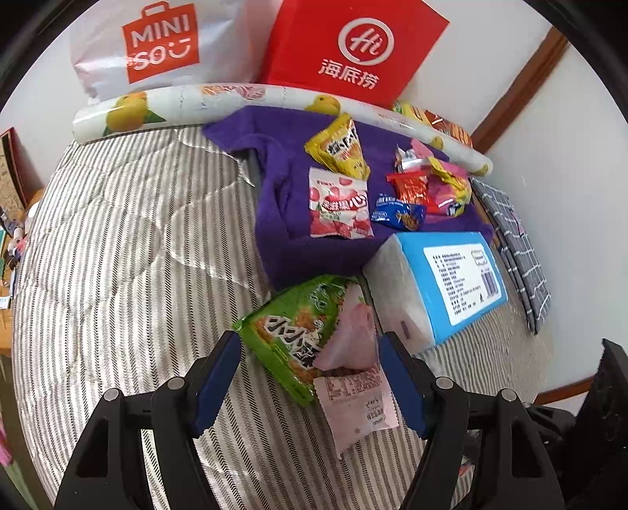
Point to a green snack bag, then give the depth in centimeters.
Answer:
[290, 329], 14.5 centimeters

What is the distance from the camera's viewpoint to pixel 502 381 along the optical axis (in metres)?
0.226

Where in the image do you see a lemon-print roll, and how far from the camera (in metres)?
(243, 102), 0.222 metres

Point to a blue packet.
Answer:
(398, 212)

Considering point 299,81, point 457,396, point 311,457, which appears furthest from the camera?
point 299,81

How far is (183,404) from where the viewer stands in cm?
6.5

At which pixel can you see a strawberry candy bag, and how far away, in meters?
(338, 208), 0.221 meters

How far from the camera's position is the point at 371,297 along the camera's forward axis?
208 millimetres

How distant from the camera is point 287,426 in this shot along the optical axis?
0.139m

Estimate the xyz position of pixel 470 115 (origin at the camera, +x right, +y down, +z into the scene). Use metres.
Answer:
(0.491, -0.480, 0.497)

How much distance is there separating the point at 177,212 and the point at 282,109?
7.10 inches

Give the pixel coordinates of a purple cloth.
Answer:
[282,204]

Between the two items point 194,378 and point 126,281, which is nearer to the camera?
point 194,378

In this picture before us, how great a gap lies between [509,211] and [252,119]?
1.965 ft

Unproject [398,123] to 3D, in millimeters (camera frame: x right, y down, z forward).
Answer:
(143, -241, 317)

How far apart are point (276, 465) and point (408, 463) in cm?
11.7

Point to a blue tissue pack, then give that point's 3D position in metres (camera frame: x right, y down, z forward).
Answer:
(444,283), at (0.102, 0.008, 0.164)

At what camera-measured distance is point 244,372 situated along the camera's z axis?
0.148m

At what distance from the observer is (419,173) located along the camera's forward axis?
0.919 ft

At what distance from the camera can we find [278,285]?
17.3 cm

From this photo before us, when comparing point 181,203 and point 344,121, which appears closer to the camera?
point 181,203

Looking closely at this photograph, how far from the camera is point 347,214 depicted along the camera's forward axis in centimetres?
21.2
